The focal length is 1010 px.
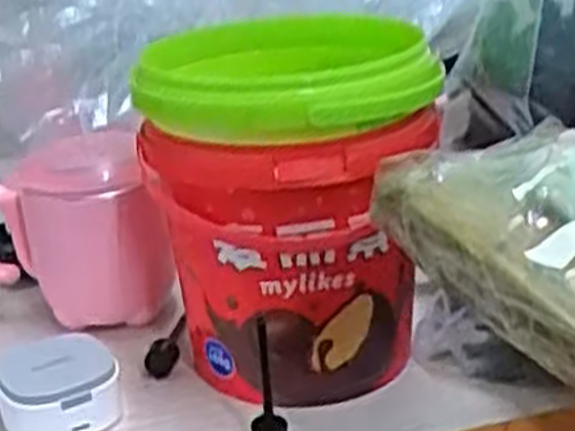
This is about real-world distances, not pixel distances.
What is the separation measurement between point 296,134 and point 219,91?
36 millimetres

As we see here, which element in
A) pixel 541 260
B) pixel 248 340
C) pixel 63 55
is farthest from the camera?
pixel 63 55

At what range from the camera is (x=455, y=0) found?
55.2cm

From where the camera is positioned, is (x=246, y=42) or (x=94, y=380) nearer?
(x=94, y=380)

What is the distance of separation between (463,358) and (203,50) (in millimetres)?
190

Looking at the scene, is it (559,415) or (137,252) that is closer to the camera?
(559,415)

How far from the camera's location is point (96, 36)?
66.1 cm

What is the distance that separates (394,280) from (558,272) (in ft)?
0.643

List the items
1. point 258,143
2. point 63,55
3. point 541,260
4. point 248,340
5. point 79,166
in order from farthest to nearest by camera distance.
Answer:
point 63,55 → point 79,166 → point 248,340 → point 258,143 → point 541,260

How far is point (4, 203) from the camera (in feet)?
1.706

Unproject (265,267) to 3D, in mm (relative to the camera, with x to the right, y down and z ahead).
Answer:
(-9, 22, 422)

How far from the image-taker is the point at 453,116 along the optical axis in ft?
1.726

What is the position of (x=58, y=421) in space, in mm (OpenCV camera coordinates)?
(-100, 90, 436)

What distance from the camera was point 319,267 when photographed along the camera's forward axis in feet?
1.392

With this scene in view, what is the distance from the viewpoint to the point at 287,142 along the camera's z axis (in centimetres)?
39.8

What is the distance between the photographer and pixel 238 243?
42.2cm

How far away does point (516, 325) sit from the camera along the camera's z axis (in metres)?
0.265

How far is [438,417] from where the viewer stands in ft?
1.439

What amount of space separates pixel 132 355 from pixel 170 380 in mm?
31

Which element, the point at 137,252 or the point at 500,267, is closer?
the point at 500,267

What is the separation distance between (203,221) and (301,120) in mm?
70

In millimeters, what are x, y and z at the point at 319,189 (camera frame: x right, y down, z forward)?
(13, -10, 408)

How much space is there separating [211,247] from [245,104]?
7.2cm
